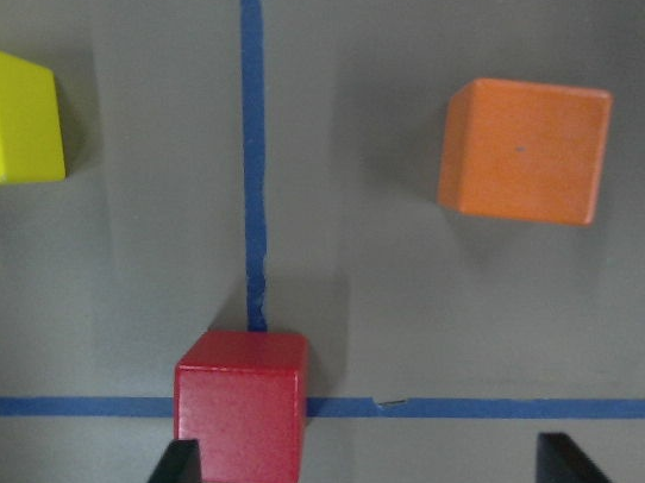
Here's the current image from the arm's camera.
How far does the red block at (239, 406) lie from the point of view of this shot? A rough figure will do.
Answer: approx. 21 centimetres
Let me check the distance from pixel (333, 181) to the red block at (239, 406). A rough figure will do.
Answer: approx. 10 centimetres
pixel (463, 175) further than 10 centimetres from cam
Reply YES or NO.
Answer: YES
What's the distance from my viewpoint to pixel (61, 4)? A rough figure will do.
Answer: approx. 24 centimetres
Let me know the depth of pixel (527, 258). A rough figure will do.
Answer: approx. 25 centimetres
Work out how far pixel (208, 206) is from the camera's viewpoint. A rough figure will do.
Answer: approx. 25 centimetres
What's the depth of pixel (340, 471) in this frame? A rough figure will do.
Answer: approx. 27 centimetres
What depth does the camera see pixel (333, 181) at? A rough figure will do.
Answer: approx. 25 centimetres
